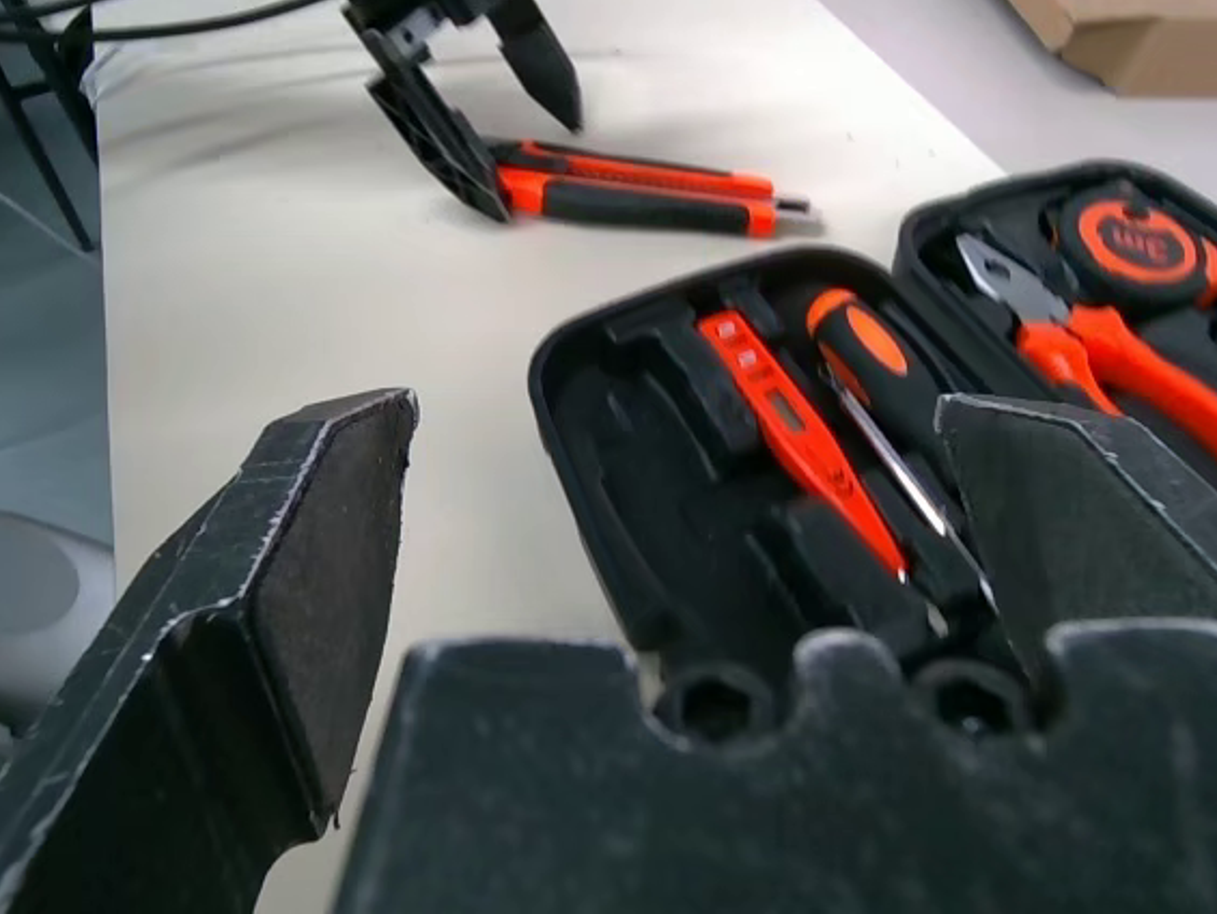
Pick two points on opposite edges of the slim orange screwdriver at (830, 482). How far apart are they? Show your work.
True size ≈ 10.5 cm
Edges: (709, 315), (899, 577)
Size in the image = sqrt((899 - 709)^2 + (577 - 315)^2) = 324 px
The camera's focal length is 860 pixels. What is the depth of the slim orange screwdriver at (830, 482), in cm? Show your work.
Distance = focal length * true size / size in the image = 860 * 10.5 / 324 = 27.9 cm
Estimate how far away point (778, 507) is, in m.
0.248
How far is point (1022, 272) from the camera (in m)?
0.311
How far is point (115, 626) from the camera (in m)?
0.058
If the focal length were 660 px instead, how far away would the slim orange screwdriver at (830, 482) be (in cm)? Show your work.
Distance = focal length * true size / size in the image = 660 * 10.5 / 324 = 21.4 cm
